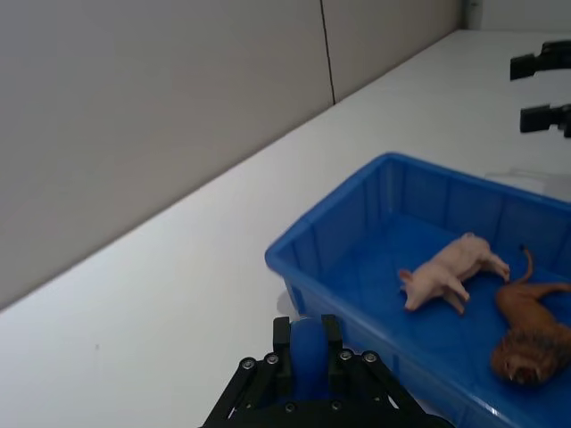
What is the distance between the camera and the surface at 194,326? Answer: around 33.4 cm
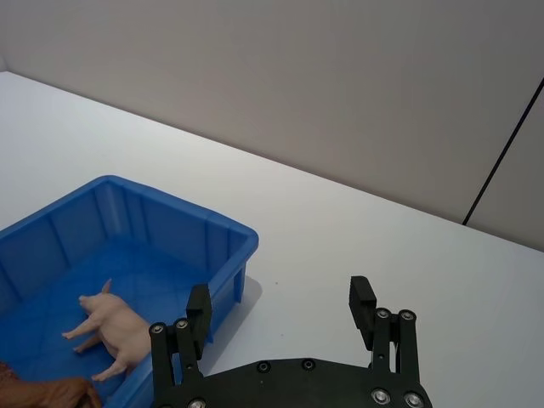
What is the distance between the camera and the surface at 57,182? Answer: around 42.6 cm
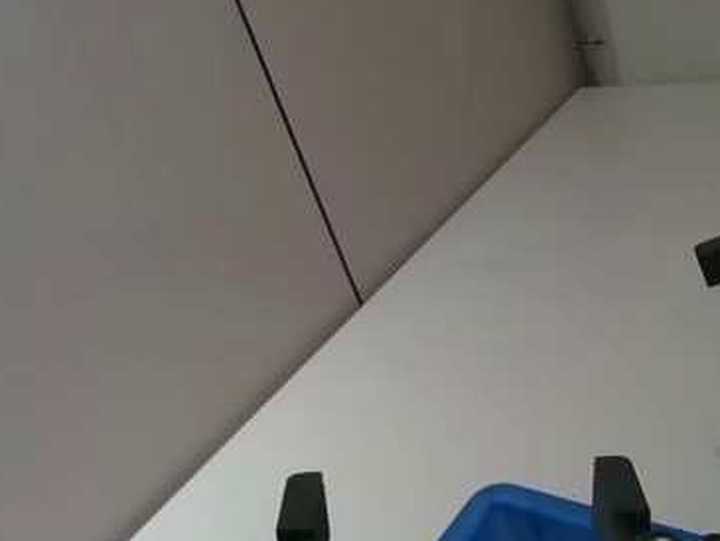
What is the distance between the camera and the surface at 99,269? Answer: around 47.5 cm
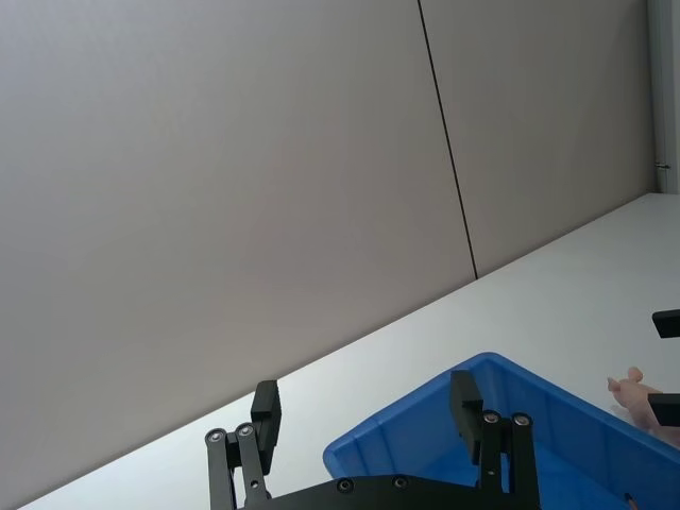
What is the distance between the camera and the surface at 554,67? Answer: around 70.7 cm
